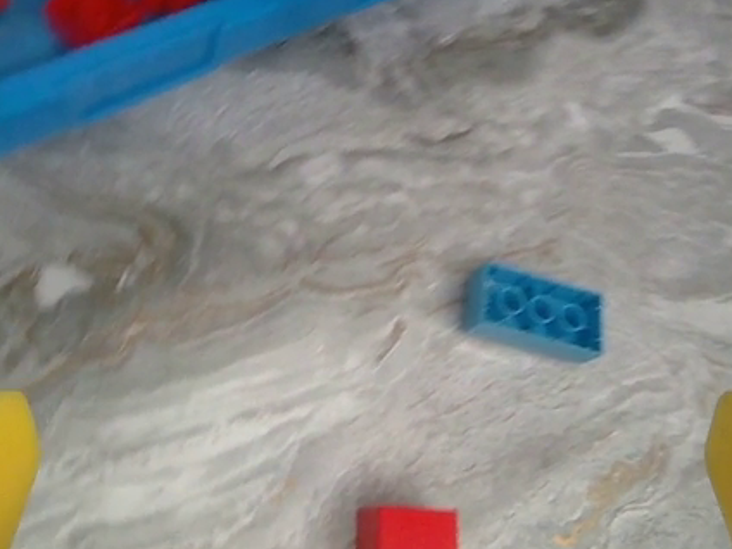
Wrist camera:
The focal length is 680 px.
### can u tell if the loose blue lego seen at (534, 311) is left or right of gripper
right

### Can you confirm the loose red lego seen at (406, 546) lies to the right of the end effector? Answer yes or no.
yes

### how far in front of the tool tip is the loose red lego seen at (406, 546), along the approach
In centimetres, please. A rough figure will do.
roughly 10 centimetres

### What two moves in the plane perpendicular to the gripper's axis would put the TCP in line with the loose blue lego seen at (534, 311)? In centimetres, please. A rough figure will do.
right: 8 centimetres, down: 12 centimetres

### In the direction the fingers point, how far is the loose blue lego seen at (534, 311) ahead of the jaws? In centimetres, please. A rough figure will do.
roughly 19 centimetres

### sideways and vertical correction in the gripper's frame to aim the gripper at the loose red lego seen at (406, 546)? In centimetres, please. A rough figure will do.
right: 1 centimetre, down: 16 centimetres

